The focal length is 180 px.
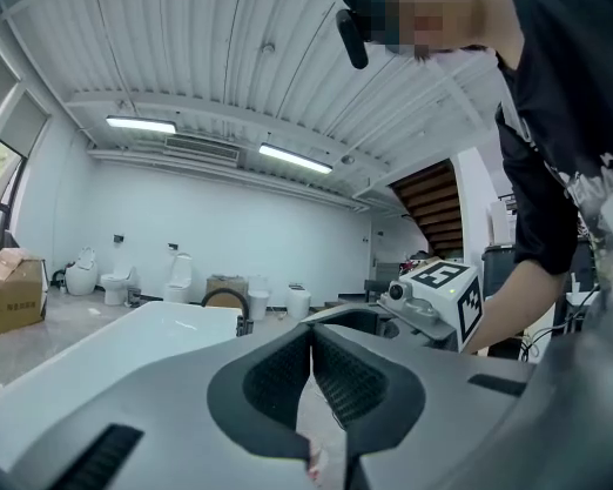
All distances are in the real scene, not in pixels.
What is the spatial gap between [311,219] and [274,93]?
112.33 inches

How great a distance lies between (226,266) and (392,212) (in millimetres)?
4551

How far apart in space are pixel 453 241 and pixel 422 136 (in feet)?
8.24

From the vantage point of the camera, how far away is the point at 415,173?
290.9 centimetres

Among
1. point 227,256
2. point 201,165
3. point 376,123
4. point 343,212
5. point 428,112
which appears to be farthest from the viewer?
point 343,212

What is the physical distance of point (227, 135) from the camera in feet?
8.73

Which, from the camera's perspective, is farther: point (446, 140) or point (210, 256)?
point (210, 256)

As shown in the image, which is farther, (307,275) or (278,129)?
(307,275)

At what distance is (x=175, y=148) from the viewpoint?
2528 millimetres

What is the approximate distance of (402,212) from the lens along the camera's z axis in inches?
179.80

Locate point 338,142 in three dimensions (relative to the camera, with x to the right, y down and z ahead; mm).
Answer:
(541, -1700, 2654)

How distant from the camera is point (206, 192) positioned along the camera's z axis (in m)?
3.41

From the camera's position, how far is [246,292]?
3041mm

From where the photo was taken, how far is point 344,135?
2.52 meters

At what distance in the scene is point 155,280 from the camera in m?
2.94

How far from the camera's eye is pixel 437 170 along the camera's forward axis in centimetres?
258.8

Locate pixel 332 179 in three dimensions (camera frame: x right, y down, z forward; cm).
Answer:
(60.4, -149.8, 384.4)

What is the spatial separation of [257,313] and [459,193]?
380.1 centimetres

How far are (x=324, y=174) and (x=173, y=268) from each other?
365.0cm

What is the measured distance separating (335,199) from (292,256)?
1700 millimetres

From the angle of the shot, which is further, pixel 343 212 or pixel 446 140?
pixel 343 212

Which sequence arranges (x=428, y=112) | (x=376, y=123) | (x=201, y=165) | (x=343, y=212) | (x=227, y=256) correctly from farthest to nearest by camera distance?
(x=343, y=212) > (x=227, y=256) > (x=201, y=165) > (x=376, y=123) > (x=428, y=112)

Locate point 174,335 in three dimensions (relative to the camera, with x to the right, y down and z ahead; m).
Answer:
(-0.899, 0.633, 0.989)
